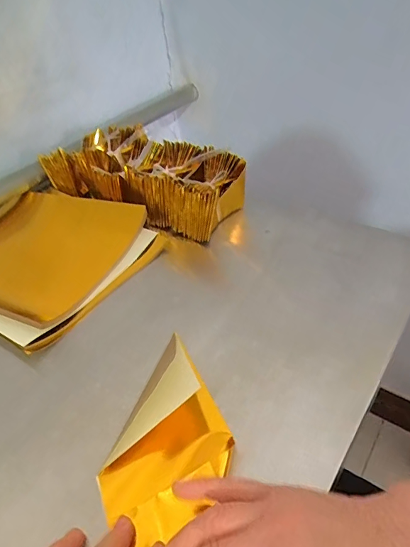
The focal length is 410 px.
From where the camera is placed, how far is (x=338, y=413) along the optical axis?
33.1 centimetres

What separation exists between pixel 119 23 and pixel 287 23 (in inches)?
14.76

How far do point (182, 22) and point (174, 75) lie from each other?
0.385 feet

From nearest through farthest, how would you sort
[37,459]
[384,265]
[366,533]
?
[366,533] → [37,459] → [384,265]

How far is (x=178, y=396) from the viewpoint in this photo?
334 mm

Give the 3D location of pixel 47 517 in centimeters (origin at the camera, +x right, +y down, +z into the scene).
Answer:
(-11.5, 17.9, 30.0)

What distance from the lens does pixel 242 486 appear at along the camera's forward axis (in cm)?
26.6

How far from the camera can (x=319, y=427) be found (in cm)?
32.8

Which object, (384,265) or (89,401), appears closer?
(89,401)

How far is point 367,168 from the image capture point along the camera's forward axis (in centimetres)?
67.2

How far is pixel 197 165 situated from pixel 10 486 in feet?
1.347

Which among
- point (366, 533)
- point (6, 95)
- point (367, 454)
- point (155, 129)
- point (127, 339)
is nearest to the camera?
point (366, 533)

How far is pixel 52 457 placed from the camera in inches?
13.07

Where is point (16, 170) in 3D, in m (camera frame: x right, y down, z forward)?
(-0.284, -0.155, 0.619)

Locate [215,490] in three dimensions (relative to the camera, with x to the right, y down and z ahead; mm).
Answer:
(7, 142, 268)

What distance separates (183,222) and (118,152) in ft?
0.574

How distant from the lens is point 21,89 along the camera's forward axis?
2.029 ft

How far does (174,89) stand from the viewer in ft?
2.802

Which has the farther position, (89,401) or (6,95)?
(6,95)

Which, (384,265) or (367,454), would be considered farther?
(367,454)

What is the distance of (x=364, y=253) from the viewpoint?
478mm

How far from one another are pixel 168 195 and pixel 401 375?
2.474 feet
